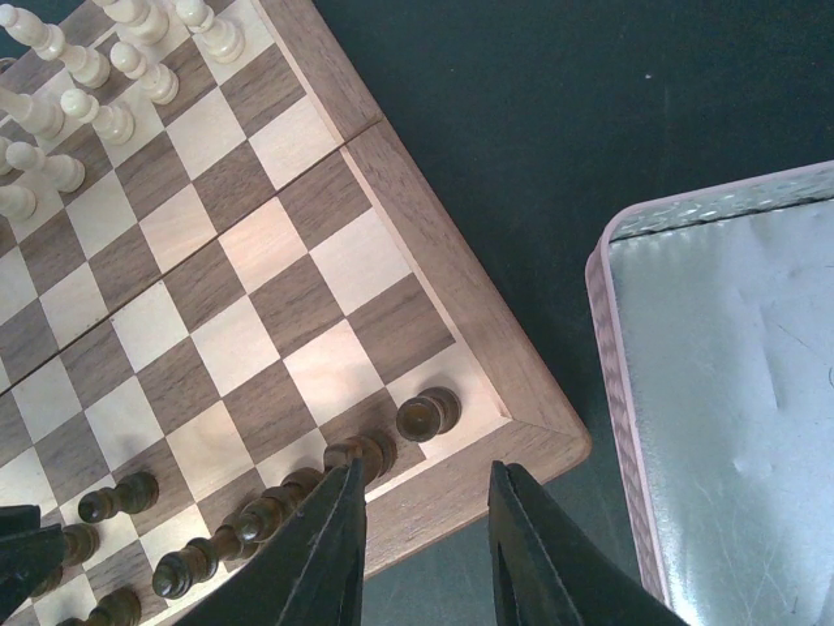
**left or right of the jaws: the tin near 730,391**
right

**if the hand moves 10 centimetres straight ahead, does it still fall short of the tin near 730,391
Answer yes or no.**
no

